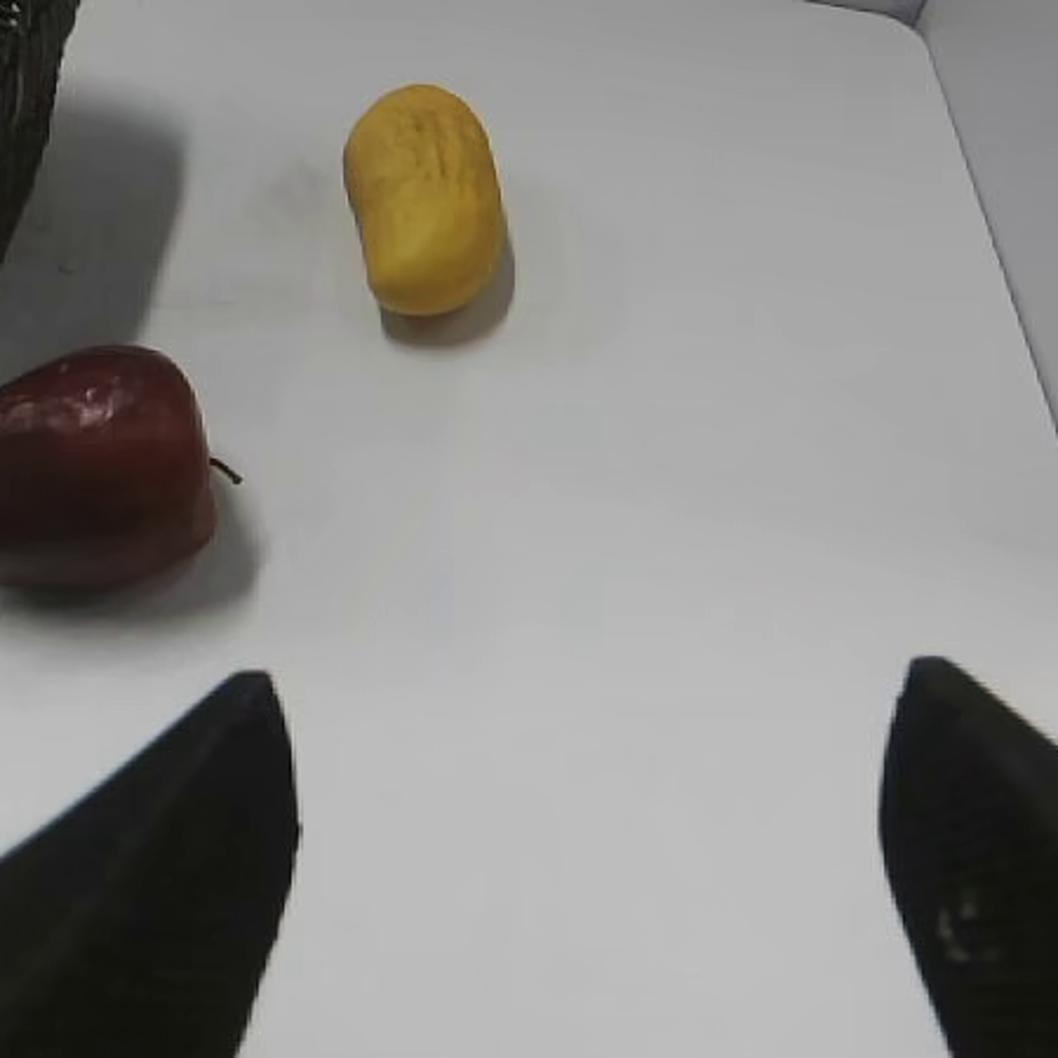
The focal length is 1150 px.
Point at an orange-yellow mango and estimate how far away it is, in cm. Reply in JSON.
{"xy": [424, 196], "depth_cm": 47.5}
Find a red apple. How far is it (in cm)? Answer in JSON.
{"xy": [69, 466], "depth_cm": 34.8}
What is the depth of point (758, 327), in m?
0.52
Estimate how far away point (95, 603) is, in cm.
38.9
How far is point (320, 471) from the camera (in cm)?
43.9
